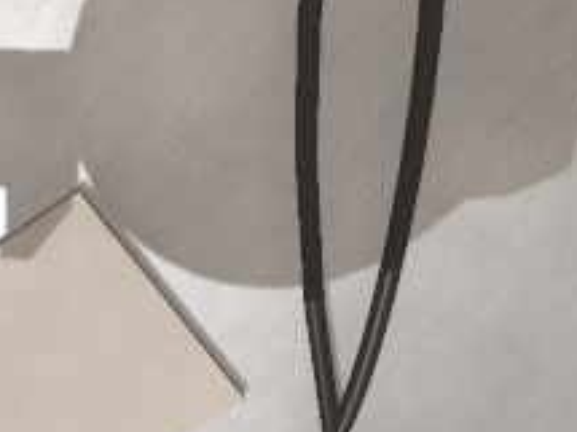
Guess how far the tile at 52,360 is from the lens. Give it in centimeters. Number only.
20.1
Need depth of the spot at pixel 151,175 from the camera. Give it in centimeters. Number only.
19.1
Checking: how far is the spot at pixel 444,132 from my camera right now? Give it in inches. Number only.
7.8
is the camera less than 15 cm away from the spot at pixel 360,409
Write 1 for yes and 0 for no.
0
